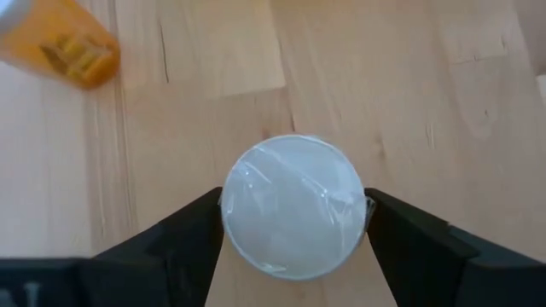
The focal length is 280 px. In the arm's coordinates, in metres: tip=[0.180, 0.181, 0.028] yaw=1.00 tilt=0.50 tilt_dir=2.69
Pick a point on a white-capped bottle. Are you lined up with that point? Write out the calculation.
White-capped bottle: at (293, 205)
Spot straight below the gripper: (298, 199)
Gap right in the image ~ -0.003 m
Gap up in the image ~ -0.002 m
Image right, in the arm's axes = (cos(yaw), sin(yaw)) = (cos(1.00), sin(1.00)) = (0.540, 0.841)
Image up, in the arm's axes = (-sin(yaw), cos(yaw)) = (-0.841, 0.540)
Move = gap right * image right + gap up * image up = -0.003 * (0.540, 0.841) + (-0.002) * (-0.841, 0.540) = (0.000, -0.004) m
Goal = tip + move = (0.180, 0.181) + (0.000, -0.004) = (0.180, 0.177) m
Distance to move = sqrt(0.000**2 + (-0.004)**2) = 0.004 m
Lined up (within 0.02 m)? 0.004 < 0.02, so yes
